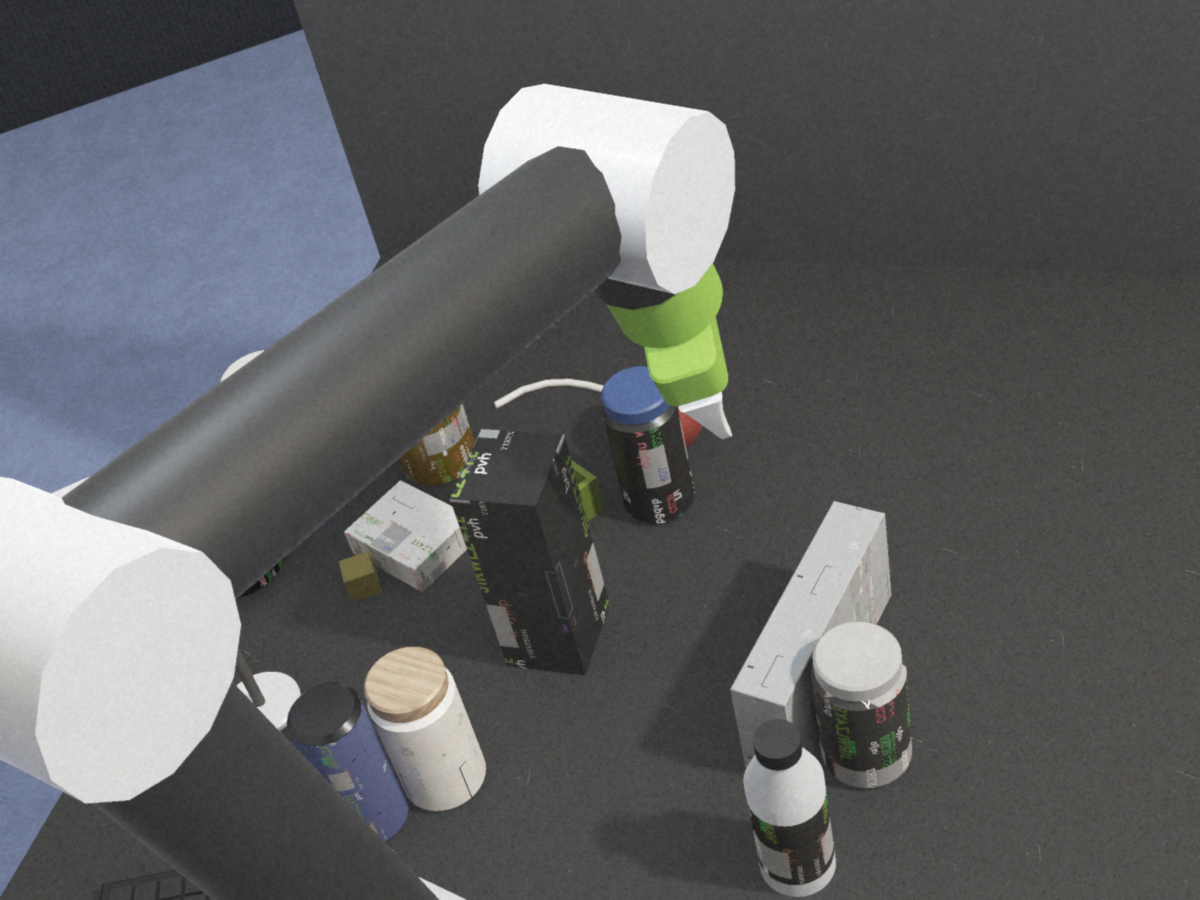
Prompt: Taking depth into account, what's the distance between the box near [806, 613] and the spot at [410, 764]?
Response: 30.1 centimeters.

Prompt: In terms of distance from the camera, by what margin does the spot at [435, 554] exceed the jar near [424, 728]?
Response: 23.0 centimeters.

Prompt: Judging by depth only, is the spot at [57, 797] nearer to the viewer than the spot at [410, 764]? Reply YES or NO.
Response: NO.

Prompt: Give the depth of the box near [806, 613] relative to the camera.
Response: 113.0 centimeters.

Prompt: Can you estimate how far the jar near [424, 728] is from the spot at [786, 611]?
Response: 26.8 centimeters.

